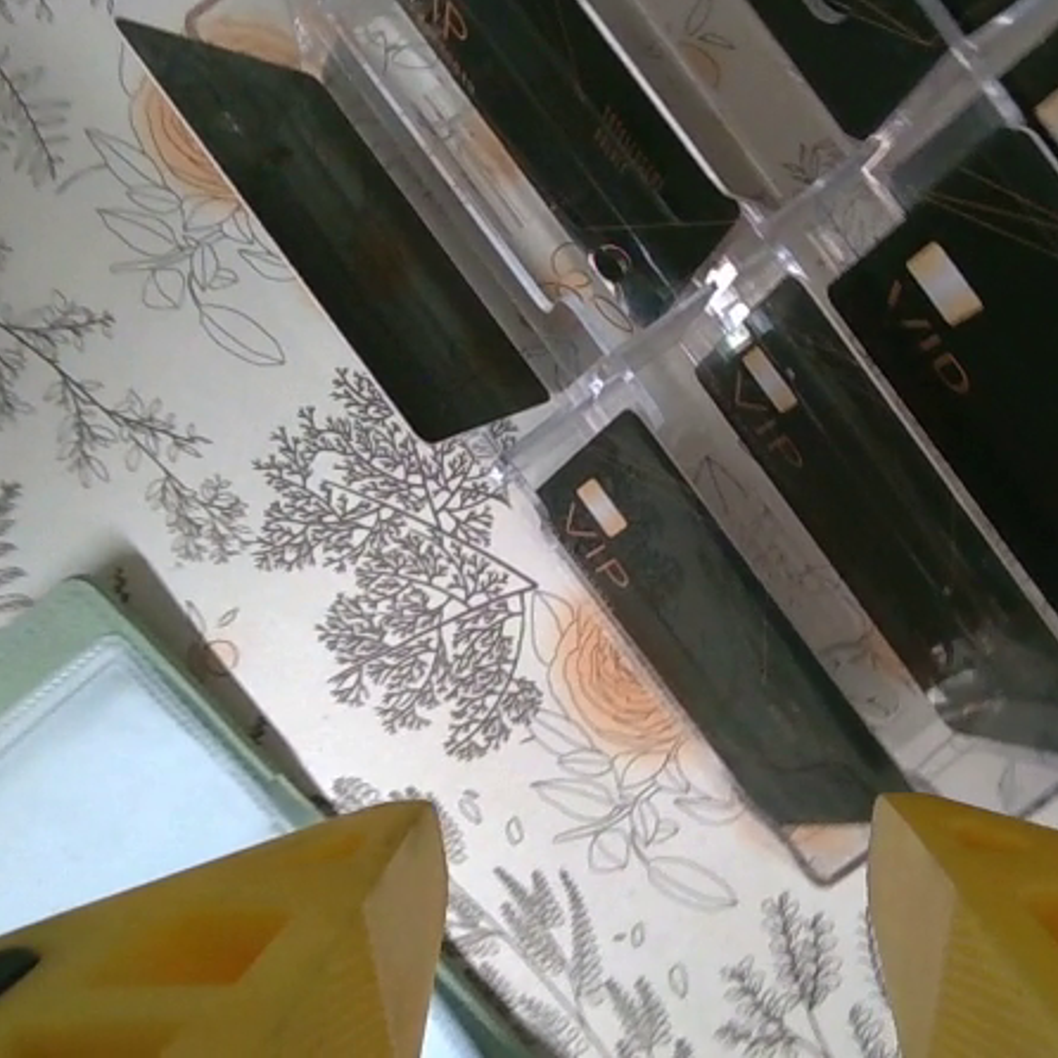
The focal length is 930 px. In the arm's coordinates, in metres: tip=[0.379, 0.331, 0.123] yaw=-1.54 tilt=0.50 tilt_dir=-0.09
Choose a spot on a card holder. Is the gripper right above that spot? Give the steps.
Card holder: pixel (48, 760)
Spot straight below the gripper: (621, 684)
Gap right in the picture ~ -0.119 m
Gap up in the picture ~ -0.013 m
Picture right, in the arm's axes = (cos(yaw), sin(yaw)) = (cos(-1.54), sin(-1.54)) = (0.031, -1.000)
Picture up, in the arm's axes = (-sin(yaw), cos(yaw)) = (1.000, 0.031)
Move = gap right * picture right + gap up * picture up = -0.119 * (0.031, -1.000) + (-0.013) * (1.000, 0.031) = (-0.017, 0.119) m
Goal = tip + move = (0.379, 0.331) + (-0.017, 0.119) = (0.362, 0.450) m
Distance to move = sqrt((-0.017)**2 + 0.119**2) = 0.120 m
Lined up (within 0.02 m)? 0.120 >= 0.02, so no
